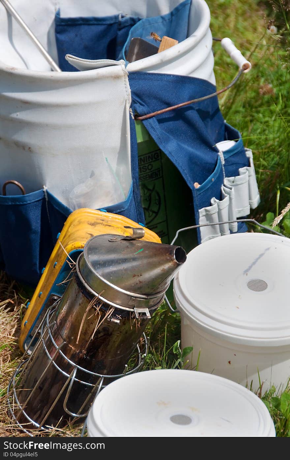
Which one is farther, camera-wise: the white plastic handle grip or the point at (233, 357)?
The white plastic handle grip.

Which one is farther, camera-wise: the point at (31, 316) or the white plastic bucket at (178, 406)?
The point at (31, 316).

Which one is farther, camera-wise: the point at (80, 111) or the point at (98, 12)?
The point at (98, 12).

